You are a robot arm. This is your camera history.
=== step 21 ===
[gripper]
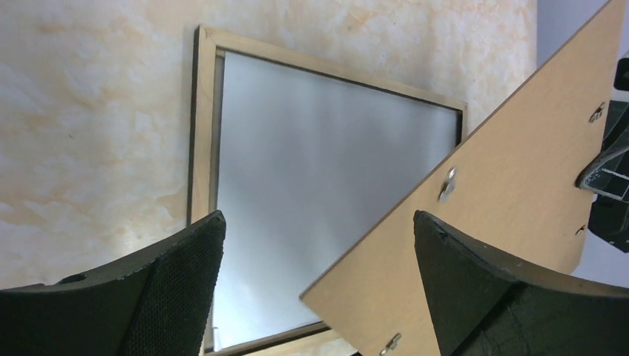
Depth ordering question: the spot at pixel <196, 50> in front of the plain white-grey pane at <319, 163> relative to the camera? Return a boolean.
true
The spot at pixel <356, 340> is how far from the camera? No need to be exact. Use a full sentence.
Along the camera's viewing axis, the spot at pixel <356, 340> is 22 cm out.
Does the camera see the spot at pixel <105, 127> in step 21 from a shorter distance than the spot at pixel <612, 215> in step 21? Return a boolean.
true
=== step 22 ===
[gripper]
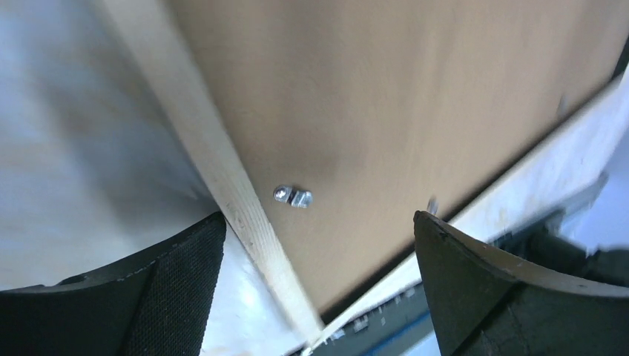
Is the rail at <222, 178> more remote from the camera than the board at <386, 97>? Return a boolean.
false
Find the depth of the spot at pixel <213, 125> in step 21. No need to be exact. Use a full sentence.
The spot at pixel <213, 125> in step 21 is at a depth of 32 cm.
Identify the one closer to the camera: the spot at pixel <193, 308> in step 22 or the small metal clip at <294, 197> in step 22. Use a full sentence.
The nearer to the camera, of the spot at pixel <193, 308> in step 22 and the small metal clip at <294, 197> in step 22, is the spot at pixel <193, 308> in step 22.
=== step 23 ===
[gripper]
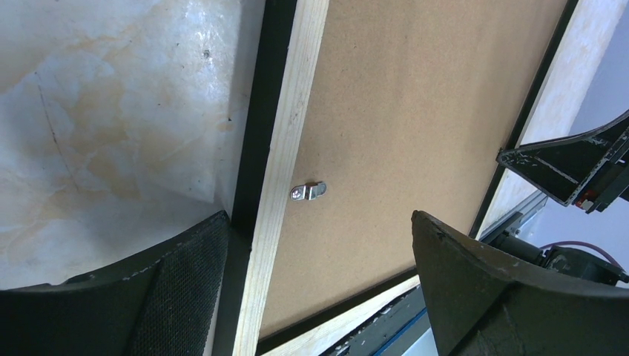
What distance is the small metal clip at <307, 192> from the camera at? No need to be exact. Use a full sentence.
In camera coordinates, the small metal clip at <307, 192> has a depth of 17 cm.
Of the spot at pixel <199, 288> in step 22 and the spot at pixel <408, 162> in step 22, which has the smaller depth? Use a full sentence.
The nearer to the camera, of the spot at pixel <199, 288> in step 22 and the spot at pixel <408, 162> in step 22, is the spot at pixel <199, 288> in step 22.
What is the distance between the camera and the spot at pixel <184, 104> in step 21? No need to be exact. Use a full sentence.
Seen from the camera, the spot at pixel <184, 104> in step 21 lies at a depth of 30 cm.
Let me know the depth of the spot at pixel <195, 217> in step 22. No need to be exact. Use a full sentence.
Relative to the camera, the spot at pixel <195, 217> in step 22 sits at a depth of 14 cm.
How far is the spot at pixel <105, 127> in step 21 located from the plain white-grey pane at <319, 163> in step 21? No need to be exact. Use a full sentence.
The spot at pixel <105, 127> in step 21 and the plain white-grey pane at <319, 163> in step 21 sit about 22 cm from each other.
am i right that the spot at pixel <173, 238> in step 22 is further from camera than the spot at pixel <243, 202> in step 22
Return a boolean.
false
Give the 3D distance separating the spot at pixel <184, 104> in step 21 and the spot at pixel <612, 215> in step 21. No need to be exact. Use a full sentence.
The estimated distance from the spot at pixel <612, 215> in step 21 to the spot at pixel <184, 104> in step 21 is 52 cm.
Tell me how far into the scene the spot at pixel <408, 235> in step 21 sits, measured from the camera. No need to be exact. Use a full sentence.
The depth of the spot at pixel <408, 235> in step 21 is 20 cm.
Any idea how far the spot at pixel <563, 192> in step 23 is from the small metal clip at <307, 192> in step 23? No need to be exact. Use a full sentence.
The direct distance between the spot at pixel <563, 192> in step 23 and the small metal clip at <307, 192> in step 23 works out to 28 cm.
